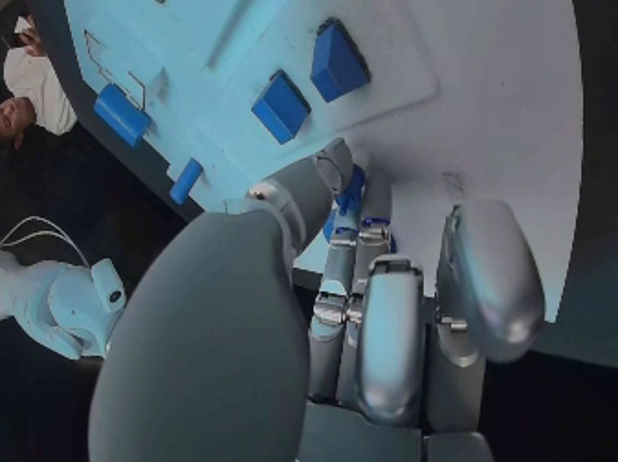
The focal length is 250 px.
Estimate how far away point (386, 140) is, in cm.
11.0
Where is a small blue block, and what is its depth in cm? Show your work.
Location: (279, 109)
Opposite edges: (264, 88), (298, 126)
Apparent size = √((298 − 264)² + (126 − 88)²) = 51 px
Physical size ≈ 2.1 cm
Depth = focal length × physical size ÷ apparent size = 250 × 2.1 ÷ 51 = 10.3 cm
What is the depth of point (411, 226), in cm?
15.1
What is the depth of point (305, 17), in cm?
7.6
